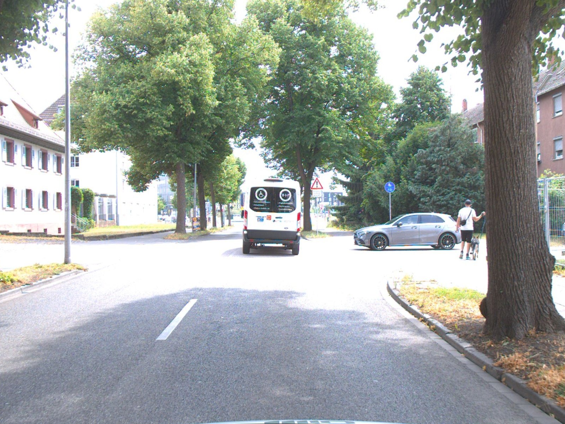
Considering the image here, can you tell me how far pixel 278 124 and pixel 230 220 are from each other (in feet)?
108

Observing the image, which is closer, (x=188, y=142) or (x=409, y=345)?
(x=409, y=345)

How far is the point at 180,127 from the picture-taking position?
1359 inches

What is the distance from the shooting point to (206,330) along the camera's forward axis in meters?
7.24

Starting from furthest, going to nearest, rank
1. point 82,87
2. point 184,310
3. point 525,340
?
point 82,87 → point 184,310 → point 525,340

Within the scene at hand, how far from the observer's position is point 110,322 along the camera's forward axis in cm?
785

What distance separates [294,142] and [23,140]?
19.8 metres

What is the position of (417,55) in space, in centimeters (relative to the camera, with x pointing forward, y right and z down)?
(692, 164, -181)

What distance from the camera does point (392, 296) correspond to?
1039cm

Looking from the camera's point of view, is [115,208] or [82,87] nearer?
[82,87]

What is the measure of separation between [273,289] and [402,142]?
1145 inches

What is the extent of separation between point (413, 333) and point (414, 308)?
1581 millimetres

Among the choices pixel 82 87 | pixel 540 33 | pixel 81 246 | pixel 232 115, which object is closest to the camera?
pixel 540 33

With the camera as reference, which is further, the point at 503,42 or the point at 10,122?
the point at 10,122

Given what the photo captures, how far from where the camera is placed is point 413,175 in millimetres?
36213

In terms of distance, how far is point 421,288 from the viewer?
10.5 meters

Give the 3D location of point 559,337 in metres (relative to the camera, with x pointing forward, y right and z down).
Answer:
(5.90, 2.85, 1.23)

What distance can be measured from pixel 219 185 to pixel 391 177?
1005 inches

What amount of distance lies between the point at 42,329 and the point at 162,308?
1884 mm

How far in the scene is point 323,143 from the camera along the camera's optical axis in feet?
129

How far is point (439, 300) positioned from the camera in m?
8.93

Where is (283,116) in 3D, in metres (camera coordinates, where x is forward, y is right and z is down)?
(42.51, 0.07, -6.82)

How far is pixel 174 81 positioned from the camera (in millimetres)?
29245
